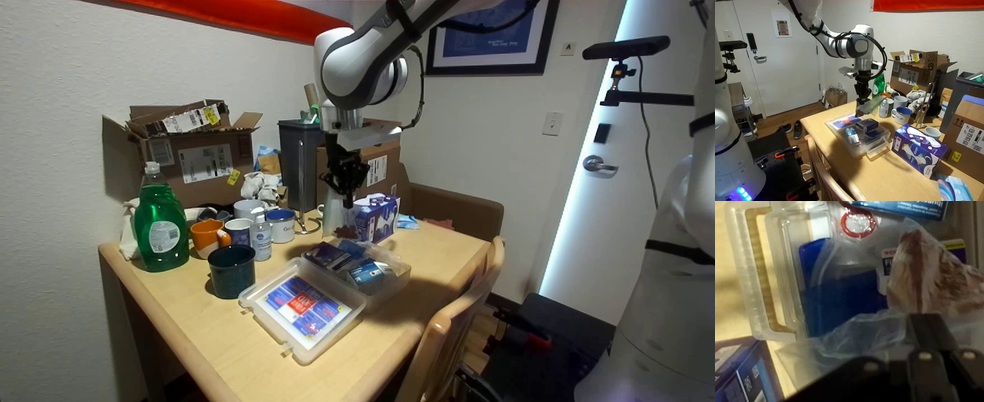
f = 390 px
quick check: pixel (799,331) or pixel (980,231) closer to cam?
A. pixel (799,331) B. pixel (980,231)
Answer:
B
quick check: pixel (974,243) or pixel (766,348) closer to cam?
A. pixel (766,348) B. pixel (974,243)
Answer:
B
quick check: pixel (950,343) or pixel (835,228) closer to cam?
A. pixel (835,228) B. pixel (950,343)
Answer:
B
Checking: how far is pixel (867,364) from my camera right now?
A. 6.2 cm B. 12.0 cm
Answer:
B
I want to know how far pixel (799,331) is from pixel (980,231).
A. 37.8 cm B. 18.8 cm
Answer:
B
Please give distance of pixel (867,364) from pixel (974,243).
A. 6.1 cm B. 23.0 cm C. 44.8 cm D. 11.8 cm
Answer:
B
